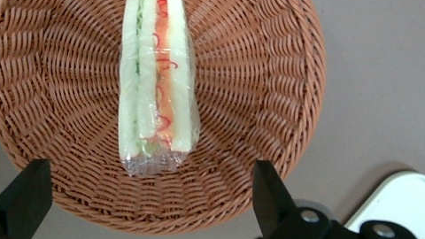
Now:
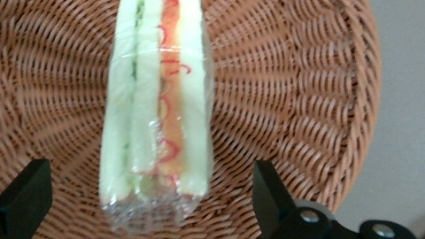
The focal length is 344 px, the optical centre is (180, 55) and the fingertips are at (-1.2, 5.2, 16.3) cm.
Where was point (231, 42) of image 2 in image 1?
[212, 38]
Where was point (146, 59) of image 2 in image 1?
[145, 60]
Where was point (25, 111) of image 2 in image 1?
[56, 100]
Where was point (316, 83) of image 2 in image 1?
[281, 66]
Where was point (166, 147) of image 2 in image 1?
[161, 121]
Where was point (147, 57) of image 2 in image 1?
[146, 58]
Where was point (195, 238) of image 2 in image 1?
[194, 190]
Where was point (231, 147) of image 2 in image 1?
[219, 119]
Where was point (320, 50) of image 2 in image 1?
[282, 40]
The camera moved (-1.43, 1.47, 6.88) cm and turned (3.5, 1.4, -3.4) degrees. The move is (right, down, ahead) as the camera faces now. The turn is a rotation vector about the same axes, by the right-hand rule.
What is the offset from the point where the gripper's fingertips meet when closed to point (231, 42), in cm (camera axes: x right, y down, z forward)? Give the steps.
Same point in image 1: (212, 38)
Lens distortion: small
Corrected for the turn = (212, 38) rotated by (-3.5, -1.4, 3.4) degrees = (204, 61)
Shift in x = 204 - 231 = -27 px
Pixels from centre = 204 - 180 = 24 px
Depth = (focal length · move right - pixels from centre · move ahead) / shift = (344 · (-1.43) - 24 · 6.88) / (-27) = (-491.92 - 165.12) / (-27) = -657.04 / (-27) = 24.3 cm
Right of the camera = (x - centre x) · depth / focal length = (231 - 180) · 24.3 / 344 = 3.6 cm
Down from the camera = (y - centre y) · depth / focal length = (42 - 55) · 24.3 / 344 = -0.9 cm
Offset = (right, down, depth) - fingertips = (3.6, -0.9, 24.3) - (-1.2, 5.2, 16.3) = (4.8, -6.1, 8.0) cm
Between the fingers? no
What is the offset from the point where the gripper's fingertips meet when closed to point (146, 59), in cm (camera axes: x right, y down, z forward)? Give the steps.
Same point in image 1: (145, 60)
Lens distortion: small
Corrected for the turn = (145, 60) rotated by (-3.5, -1.4, 3.4) degrees = (136, 79)
Shift in y = 79 - 59 = 20 px
Pixels from centre = 79 - 55 = 24 px
Depth = (focal length · move down - pixels from centre · move ahead) / shift = (344 · 1.47 - 24 · 6.88) / 20 = (505.68 - 165.12) / 20 = 340.56 / 20 = 17.0 cm
Right of the camera = (x - centre x) · depth / focal length = (146 - 180) · 17.0 / 344 = -1.7 cm
Down from the camera = (y - centre y) · depth / focal length = (59 - 55) · 17.0 / 344 = 0.2 cm
Offset = (right, down, depth) - fingertips = (-1.7, 0.2, 17.0) - (-1.2, 5.2, 16.3) = (-0.5, -5.0, 0.7) cm
Between the fingers? no
